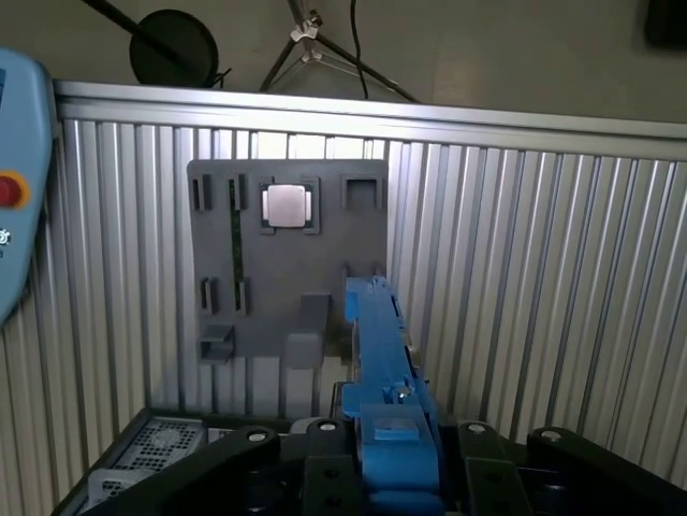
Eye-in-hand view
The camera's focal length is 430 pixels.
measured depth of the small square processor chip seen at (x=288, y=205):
43.0 centimetres
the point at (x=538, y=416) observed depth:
49.8 centimetres
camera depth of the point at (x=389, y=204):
45.2 centimetres
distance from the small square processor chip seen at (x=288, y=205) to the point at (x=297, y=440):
33.3 centimetres
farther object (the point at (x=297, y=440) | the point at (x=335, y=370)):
the point at (x=335, y=370)
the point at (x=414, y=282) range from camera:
46.7 centimetres
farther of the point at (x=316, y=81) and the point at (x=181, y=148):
the point at (x=316, y=81)
